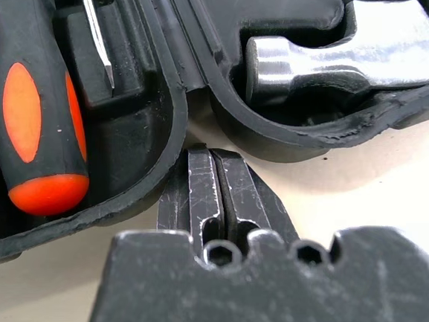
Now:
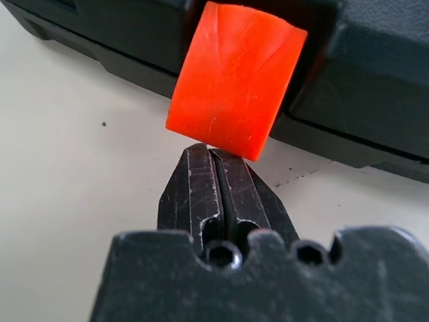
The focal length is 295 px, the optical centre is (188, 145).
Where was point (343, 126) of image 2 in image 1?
moved
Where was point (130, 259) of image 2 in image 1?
on the gripper
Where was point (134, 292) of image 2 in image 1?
on the gripper
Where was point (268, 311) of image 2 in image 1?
on the gripper
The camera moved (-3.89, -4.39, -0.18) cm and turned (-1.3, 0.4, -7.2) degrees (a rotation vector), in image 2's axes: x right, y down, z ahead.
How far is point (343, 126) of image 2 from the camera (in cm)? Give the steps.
Match in image 1: it moved, so can't triangulate
Depth ~ 9.0 cm
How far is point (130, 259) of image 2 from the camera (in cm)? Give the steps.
Match in image 1: it moves with the camera, so can't triangulate
Depth ~ 4.3 cm
